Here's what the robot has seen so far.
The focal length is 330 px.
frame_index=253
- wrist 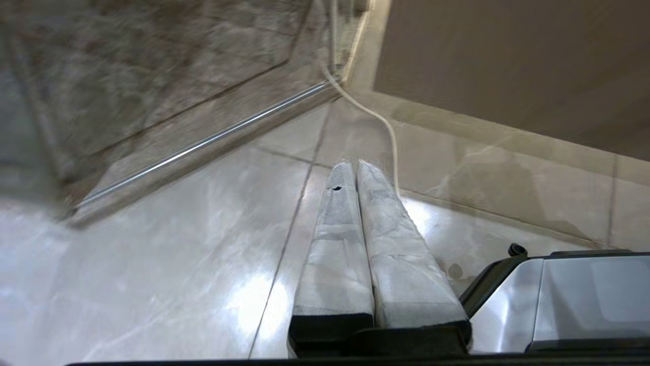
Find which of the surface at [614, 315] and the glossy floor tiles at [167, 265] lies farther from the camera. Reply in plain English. Depth comparison of the surface at [614, 315] and the glossy floor tiles at [167, 265]: the farther is the glossy floor tiles at [167, 265].
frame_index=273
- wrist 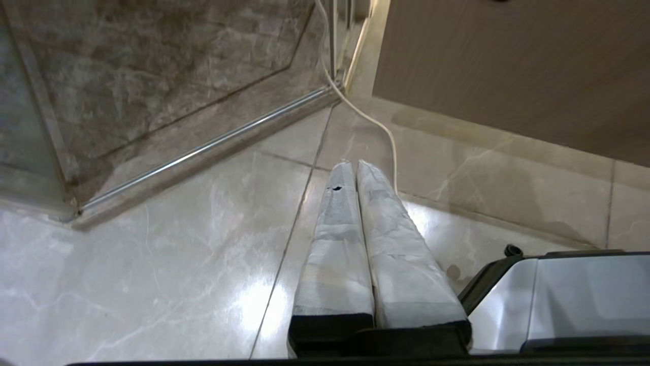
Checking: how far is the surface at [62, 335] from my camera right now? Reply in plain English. In this image, the depth of the surface at [62, 335] is roughly 59.1 centimetres.
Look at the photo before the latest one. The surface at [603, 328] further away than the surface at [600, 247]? No
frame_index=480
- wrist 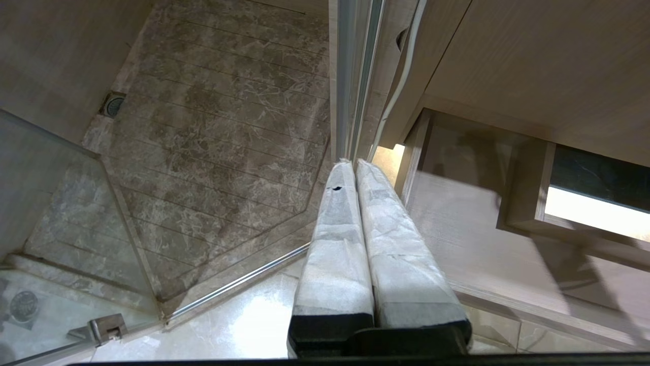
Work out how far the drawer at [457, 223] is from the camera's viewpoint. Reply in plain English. In this image, the depth of the drawer at [457, 223] is roughly 77.7 centimetres.
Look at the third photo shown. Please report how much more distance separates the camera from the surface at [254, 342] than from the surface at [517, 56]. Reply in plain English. From the viewpoint, the surface at [254, 342] is farther than the surface at [517, 56] by approximately 51.7 centimetres.
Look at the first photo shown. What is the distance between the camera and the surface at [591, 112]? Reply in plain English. In camera coordinates, the surface at [591, 112] has a depth of 39.1 centimetres.
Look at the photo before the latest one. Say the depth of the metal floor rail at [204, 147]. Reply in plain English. The depth at the metal floor rail at [204, 147] is 63.6 centimetres.
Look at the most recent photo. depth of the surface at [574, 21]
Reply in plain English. The surface at [574, 21] has a depth from the camera of 35.1 centimetres.
